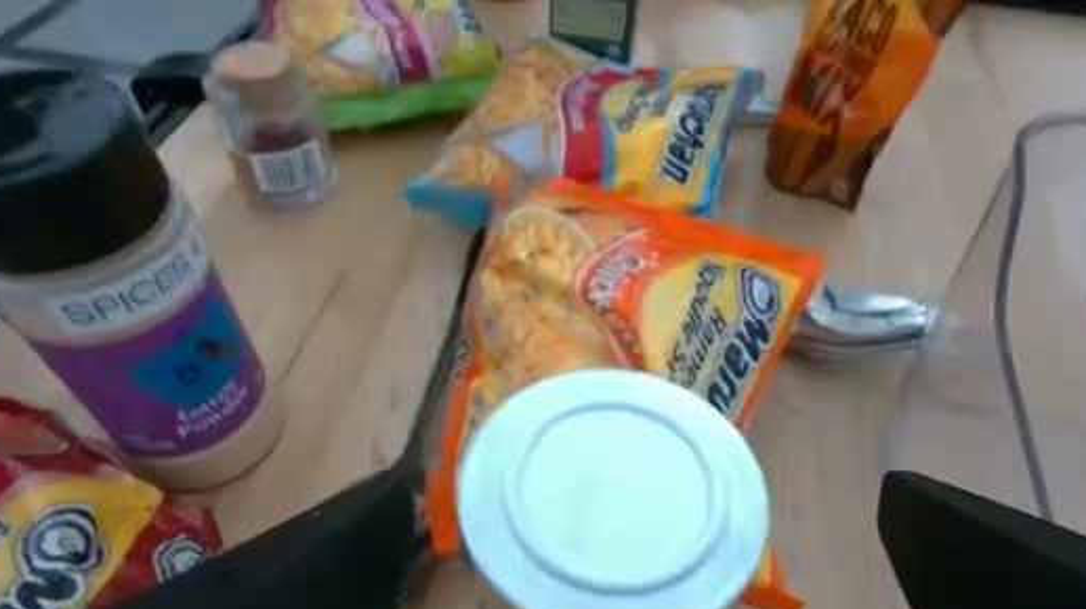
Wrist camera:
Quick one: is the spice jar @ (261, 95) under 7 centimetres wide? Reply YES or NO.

YES.

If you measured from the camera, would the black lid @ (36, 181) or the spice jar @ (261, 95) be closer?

The black lid.

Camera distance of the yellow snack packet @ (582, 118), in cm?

26.2 centimetres.

